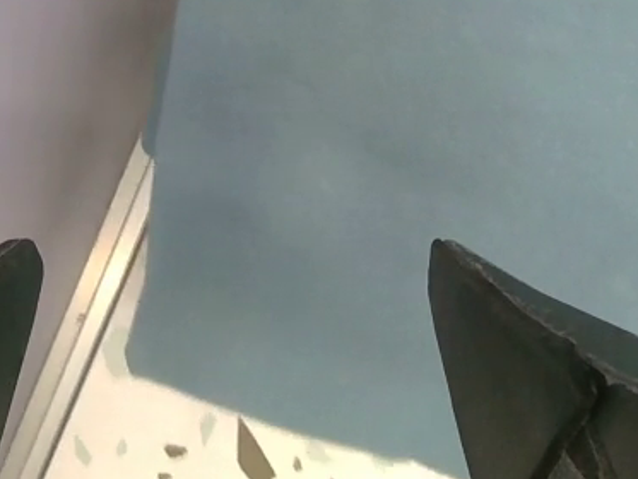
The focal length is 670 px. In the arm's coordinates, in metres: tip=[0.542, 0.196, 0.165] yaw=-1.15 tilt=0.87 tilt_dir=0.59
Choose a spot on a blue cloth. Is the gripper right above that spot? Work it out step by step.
Blue cloth: at (418, 57)
Spot straight below the gripper: (296, 213)
Error right in the image ≈ 0.045 m
Error up in the image ≈ 0.058 m
Image right, in the arm's axes = (cos(yaw), sin(yaw)) = (cos(-1.15), sin(-1.15)) = (0.408, -0.913)
Image up, in the arm's axes = (-sin(yaw), cos(yaw)) = (0.913, 0.408)
Move = error right × image right + error up × image up = 0.045 × (0.408, -0.913) + 0.058 × (0.913, 0.408) = (0.071, -0.017) m
Goal = tip + move = (0.542, 0.196) + (0.071, -0.017) = (0.613, 0.179) m
Distance to move = √(0.071² + (-0.017)²) = 0.073 m
Lined up (within 0.02 m)? 0.073 ≥ 0.02, so no
